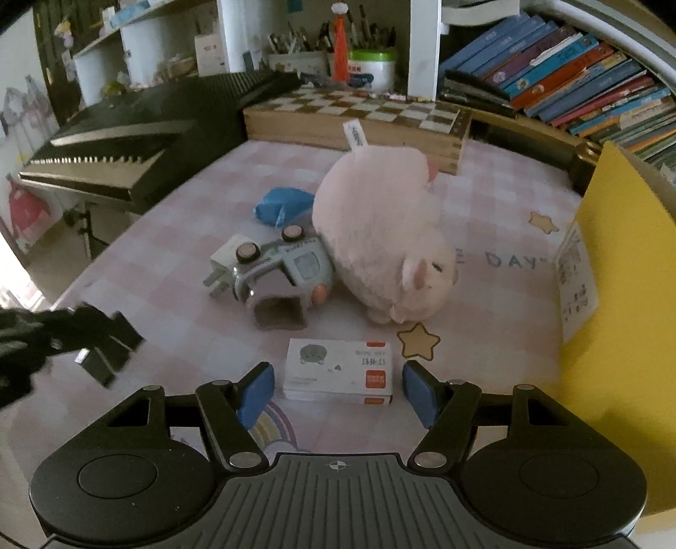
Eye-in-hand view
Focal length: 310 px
<question>Find the distance between the pink plush seen at (380, 249) and the camera. Report lengths in mm. No need to be exact. Leave out the unit.</question>
<answer>164</answer>
<question>need distance the pink plush seen at (380, 249) to the point seen at (376, 379)
Report lengths in mm. No need to be exact. Leave out the unit.</question>
<answer>67</answer>
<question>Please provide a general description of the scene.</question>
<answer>The photo shows a table with a checked covering, on which rest a pink plush toy, a small white box, a grey object and a crumpled blue item. A checkered board and a row of books appear towards the back, with a black musical keyboard to the left and a yellow object to the right. The dark jaws of a gripper are visible in the foreground.</answer>
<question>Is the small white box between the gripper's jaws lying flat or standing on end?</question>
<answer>Lying flat</answer>
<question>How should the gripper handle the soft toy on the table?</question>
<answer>It should grasp the toy gently around its body, as the soft material will compress under the jaws.</answer>
<question>Looking at this photo, what's the depth of the pink checked tablecloth seen at (169, 338) in mm? No need to be exact. Leave out the unit.</question>
<answer>185</answer>
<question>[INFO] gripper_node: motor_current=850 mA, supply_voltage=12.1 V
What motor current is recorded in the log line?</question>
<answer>The recorded motor current is 850 mA.</answer>
